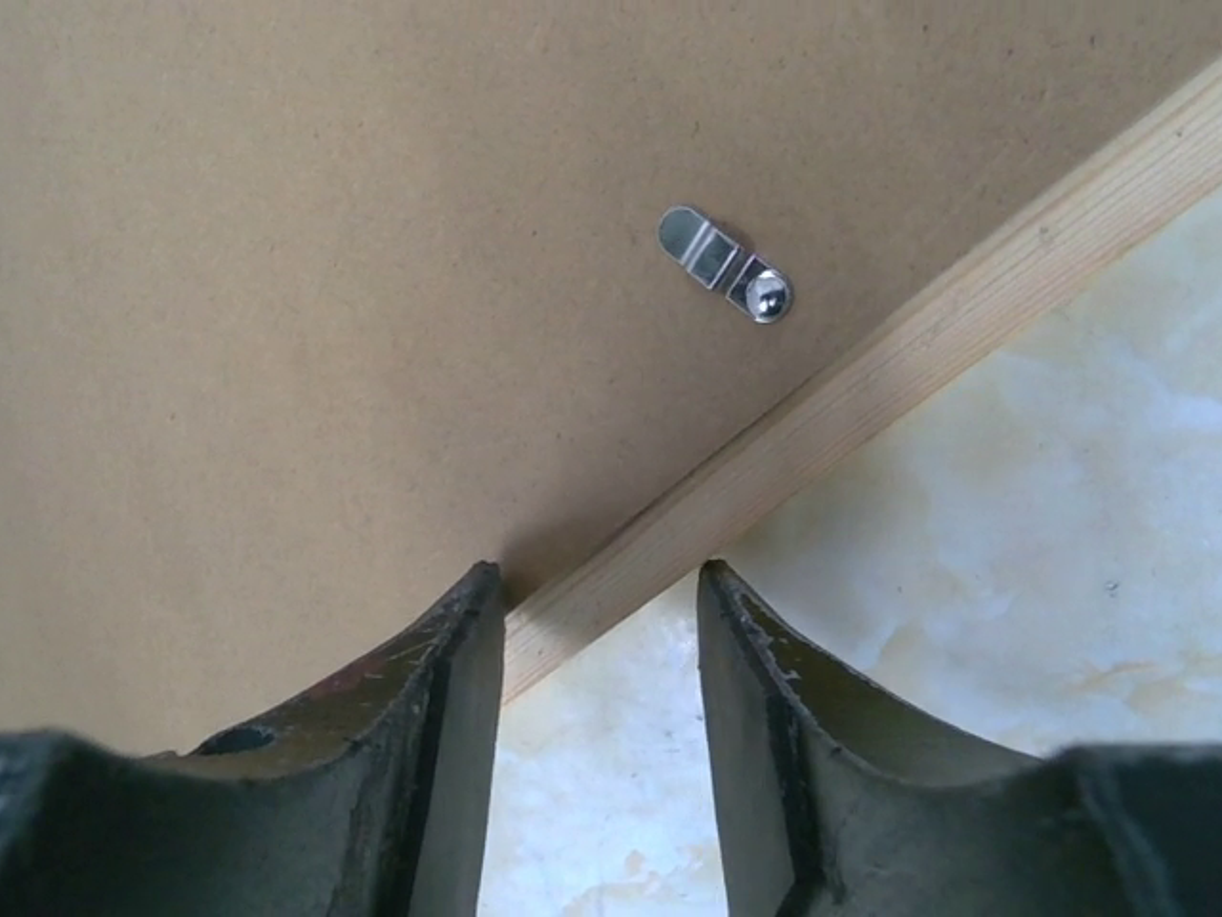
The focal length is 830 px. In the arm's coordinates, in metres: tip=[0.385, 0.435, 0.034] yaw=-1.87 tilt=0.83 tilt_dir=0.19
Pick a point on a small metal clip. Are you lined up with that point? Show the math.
Small metal clip: at (695, 243)
Going straight down, the gripper lands at: (627, 565)
Gap right in the picture ≈ 0.015 m
Gap up in the picture ≈ 0.058 m
Picture right, in the arm's axes = (cos(yaw), sin(yaw)) = (cos(-1.87), sin(-1.87)) = (-0.295, -0.956)
Picture up, in the arm's axes = (-sin(yaw), cos(yaw)) = (0.956, -0.295)
Move = gap right × picture right + gap up × picture up = 0.015 × (-0.295, -0.956) + 0.058 × (0.956, -0.295) = (0.051, -0.031) m
Target = tip + move = (0.385, 0.435) + (0.051, -0.031) = (0.436, 0.404) m
Distance to move = √(0.051² + (-0.031)²) = 0.060 m
Lined up (within 0.02 m)? 0.060 ≥ 0.02, so no
